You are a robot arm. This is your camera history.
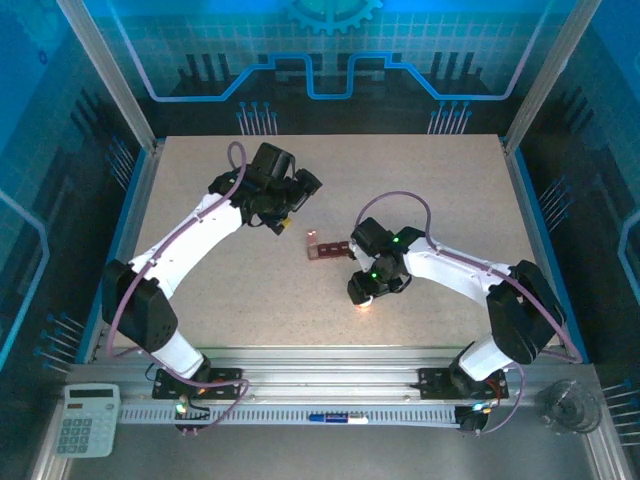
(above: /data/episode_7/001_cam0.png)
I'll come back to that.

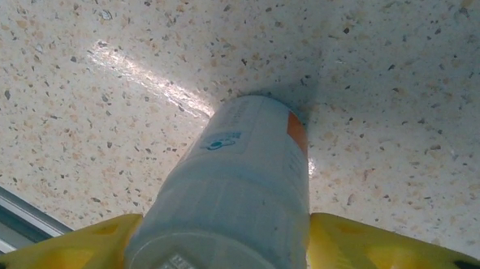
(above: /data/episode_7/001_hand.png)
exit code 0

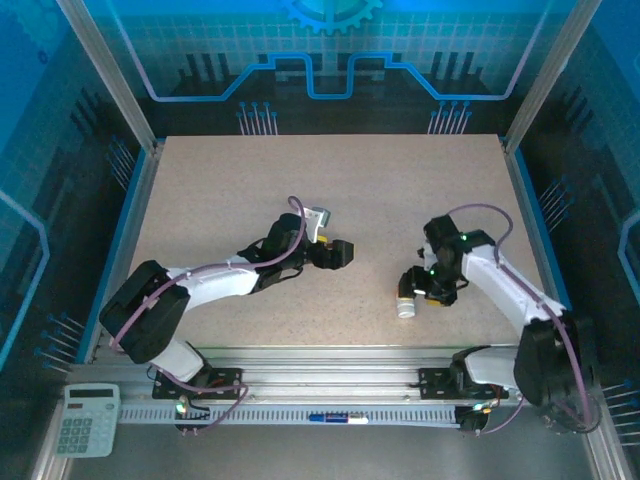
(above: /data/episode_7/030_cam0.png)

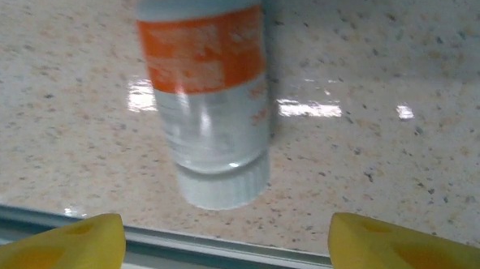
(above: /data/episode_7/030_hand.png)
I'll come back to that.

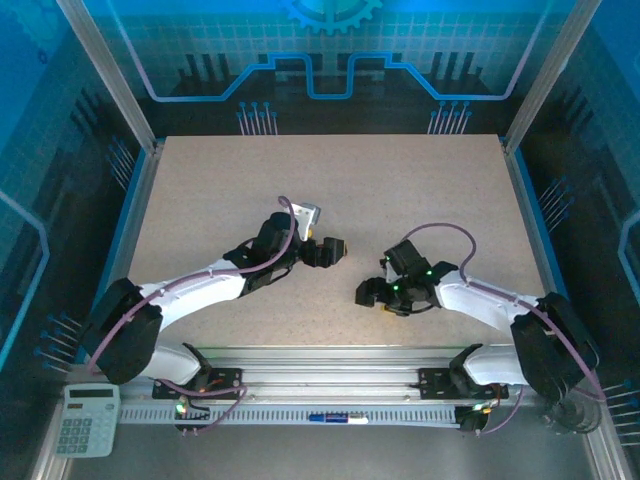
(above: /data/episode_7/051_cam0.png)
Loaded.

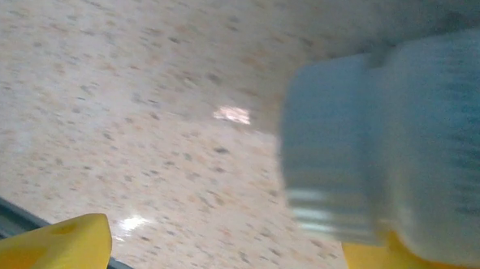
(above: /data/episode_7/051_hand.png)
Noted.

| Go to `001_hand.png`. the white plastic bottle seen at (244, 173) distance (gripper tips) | 26 mm |
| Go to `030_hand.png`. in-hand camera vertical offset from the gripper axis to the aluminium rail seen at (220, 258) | 114 mm down |
